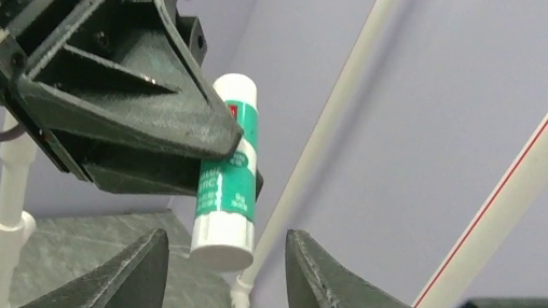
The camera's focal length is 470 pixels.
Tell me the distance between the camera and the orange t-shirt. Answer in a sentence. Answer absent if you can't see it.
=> absent
